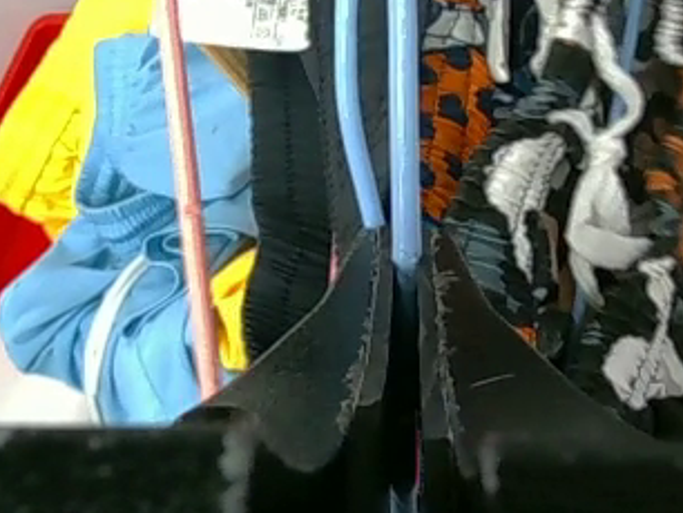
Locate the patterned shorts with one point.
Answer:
(666, 83)

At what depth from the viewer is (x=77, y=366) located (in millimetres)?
609

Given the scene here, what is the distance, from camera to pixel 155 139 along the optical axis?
0.568 metres

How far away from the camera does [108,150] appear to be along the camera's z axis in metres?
0.605

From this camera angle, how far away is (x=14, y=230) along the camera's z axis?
0.790 metres

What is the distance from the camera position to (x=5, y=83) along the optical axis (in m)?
0.789

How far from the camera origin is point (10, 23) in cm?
81.8

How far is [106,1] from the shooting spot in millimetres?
672

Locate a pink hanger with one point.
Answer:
[168, 14]

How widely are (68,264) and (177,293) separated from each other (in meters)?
0.109

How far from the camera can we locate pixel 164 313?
54.6cm

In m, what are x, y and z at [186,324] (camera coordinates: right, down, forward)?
(-0.093, 0.038, 0.537)

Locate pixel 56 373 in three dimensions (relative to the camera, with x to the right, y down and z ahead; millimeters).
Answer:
(-195, 78, 615)
